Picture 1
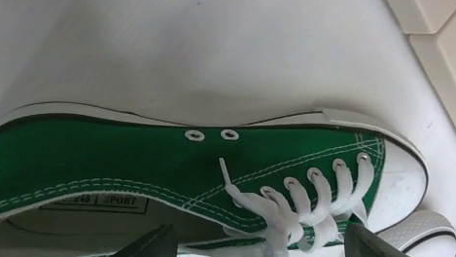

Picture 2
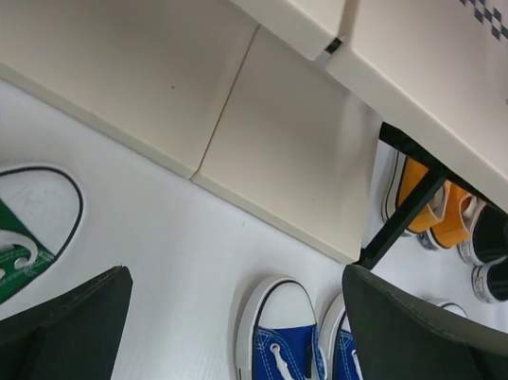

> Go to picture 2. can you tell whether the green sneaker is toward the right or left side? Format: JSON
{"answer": "left"}
